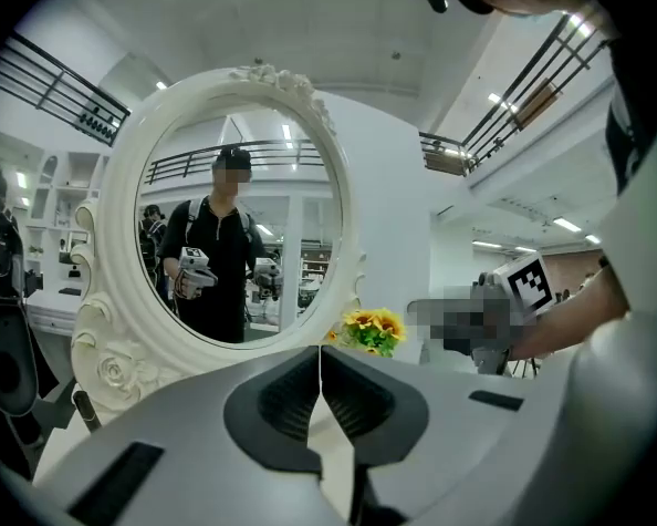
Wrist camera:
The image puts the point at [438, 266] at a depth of 330.2 cm.
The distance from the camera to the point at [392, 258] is 61.3 cm.
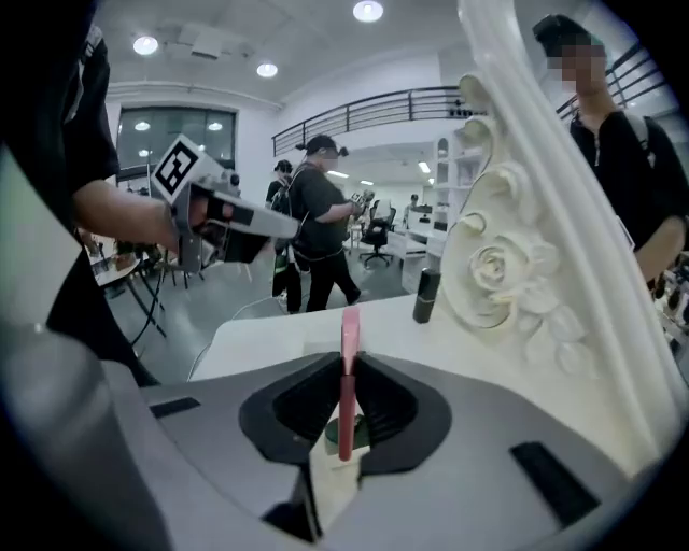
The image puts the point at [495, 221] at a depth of 13.7 cm.
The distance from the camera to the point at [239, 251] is 19.3 cm.
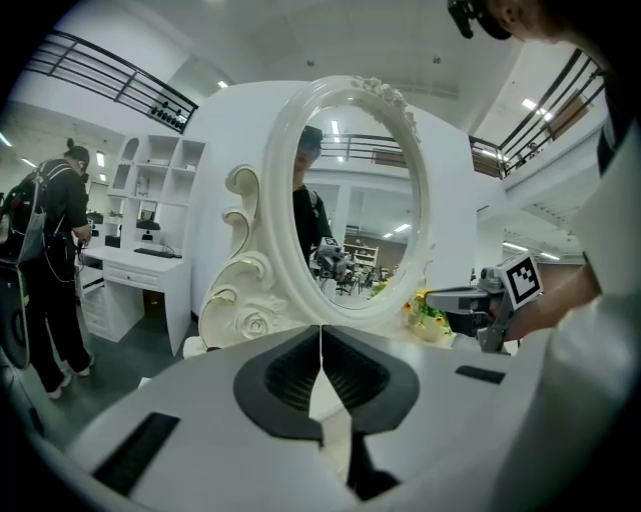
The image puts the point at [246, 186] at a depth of 19.2 cm.
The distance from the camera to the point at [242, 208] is 19.5 cm.
